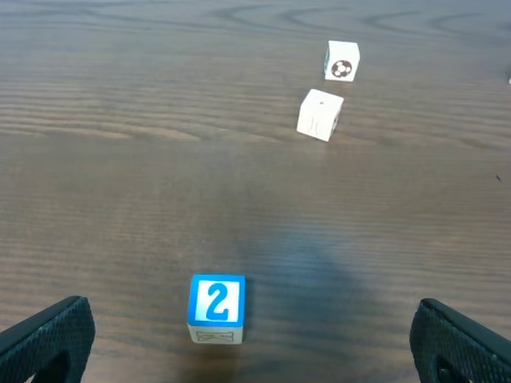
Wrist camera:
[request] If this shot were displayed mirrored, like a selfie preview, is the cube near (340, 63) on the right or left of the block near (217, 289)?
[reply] left
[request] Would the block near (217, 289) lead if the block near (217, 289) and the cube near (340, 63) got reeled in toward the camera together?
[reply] yes
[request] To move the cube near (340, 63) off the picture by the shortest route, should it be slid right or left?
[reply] right
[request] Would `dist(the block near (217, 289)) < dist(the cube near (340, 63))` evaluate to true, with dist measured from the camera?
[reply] yes
